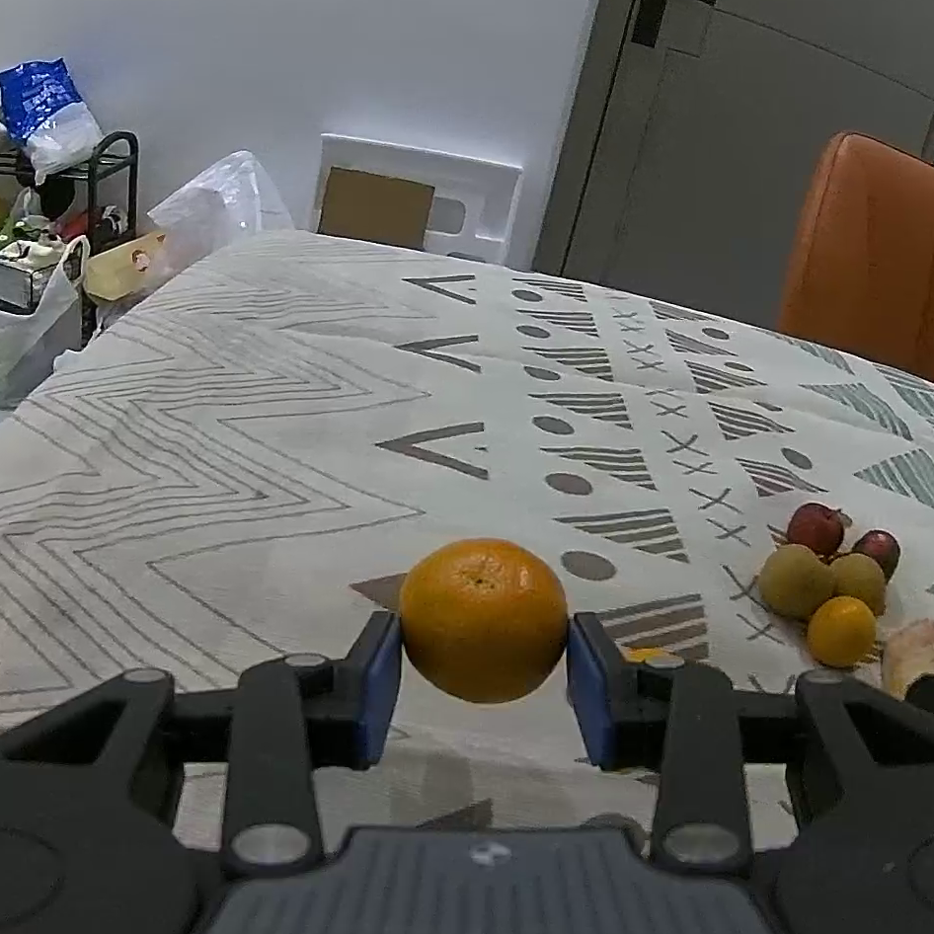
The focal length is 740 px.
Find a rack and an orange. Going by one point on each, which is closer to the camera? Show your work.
Rack: at (102, 163), depth ≈ 148.2 cm
Orange: at (481, 608), depth ≈ 14.0 cm
Compare the depths: 14.0 < 148.2
Closer: orange
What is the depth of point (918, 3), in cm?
126.1
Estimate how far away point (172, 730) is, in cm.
8.7
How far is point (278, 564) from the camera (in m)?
0.218
